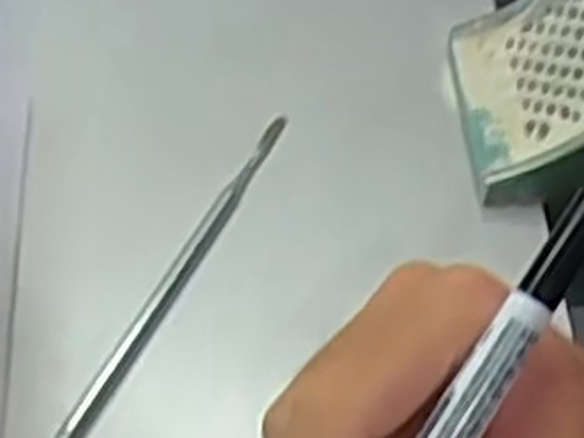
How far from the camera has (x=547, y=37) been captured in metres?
0.42

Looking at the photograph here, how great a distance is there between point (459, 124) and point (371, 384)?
20.1cm

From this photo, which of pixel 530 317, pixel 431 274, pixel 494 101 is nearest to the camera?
pixel 530 317

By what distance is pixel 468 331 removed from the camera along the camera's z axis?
0.26m

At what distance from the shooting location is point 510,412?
26.3cm

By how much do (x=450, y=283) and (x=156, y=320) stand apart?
13.3 cm

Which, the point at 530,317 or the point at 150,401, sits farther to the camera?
the point at 150,401

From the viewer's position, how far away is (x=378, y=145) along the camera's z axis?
0.43 metres

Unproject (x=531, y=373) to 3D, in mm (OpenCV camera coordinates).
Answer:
(54, 35, 266)

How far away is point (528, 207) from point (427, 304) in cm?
15.0

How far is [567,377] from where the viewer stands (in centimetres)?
27.2

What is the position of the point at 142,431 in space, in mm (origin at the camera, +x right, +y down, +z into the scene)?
(-43, 62, 359)

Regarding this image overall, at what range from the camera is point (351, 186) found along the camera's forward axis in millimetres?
421

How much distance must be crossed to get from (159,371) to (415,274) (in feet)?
0.37

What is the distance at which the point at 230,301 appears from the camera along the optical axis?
1.277 feet

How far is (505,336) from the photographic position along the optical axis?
0.26 metres

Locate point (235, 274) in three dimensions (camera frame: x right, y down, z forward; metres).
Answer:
(-0.018, 0.018, 0.394)

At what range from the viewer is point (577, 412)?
271 mm

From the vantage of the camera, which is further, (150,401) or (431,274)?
(150,401)

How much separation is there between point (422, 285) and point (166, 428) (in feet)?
0.38

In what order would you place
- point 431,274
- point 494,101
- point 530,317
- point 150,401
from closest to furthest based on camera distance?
1. point 530,317
2. point 431,274
3. point 150,401
4. point 494,101

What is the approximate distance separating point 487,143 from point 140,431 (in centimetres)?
15.4
